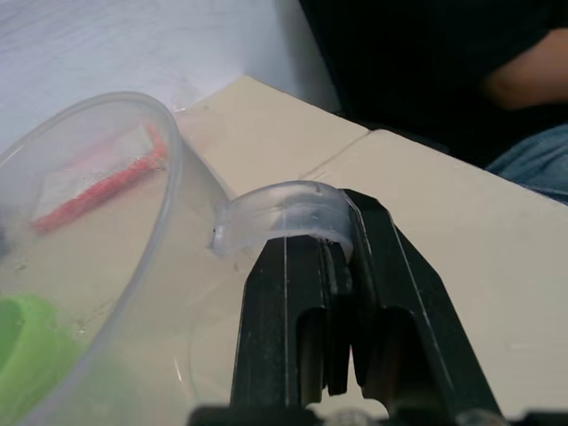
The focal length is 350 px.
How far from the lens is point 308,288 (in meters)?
0.061

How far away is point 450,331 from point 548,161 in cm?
55.7

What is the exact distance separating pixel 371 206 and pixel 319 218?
0.013 metres

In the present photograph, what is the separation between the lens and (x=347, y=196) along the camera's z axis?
79mm

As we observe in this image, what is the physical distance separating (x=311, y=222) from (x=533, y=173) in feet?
1.796

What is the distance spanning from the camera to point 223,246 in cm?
8.0

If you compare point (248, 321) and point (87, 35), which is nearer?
point (248, 321)

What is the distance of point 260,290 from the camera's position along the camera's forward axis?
6.2 centimetres

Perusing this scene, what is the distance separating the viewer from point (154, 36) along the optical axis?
0.608 meters

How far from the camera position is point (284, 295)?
6.1 cm

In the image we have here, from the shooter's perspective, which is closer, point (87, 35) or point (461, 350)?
point (461, 350)

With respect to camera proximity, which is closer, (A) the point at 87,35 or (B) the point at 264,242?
(B) the point at 264,242

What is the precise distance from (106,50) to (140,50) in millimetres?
54

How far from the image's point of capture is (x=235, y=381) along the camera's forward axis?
0.182ft

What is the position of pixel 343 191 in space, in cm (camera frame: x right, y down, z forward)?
(1.4, -0.4, 8.1)

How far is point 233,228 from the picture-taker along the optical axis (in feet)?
0.260

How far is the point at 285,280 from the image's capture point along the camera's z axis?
6.3cm

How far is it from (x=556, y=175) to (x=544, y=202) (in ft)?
0.966

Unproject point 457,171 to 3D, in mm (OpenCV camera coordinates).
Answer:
(152, -34, 304)

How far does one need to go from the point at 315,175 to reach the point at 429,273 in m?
0.283

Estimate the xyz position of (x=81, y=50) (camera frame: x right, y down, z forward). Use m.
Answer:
(-0.332, -0.263, 0.562)
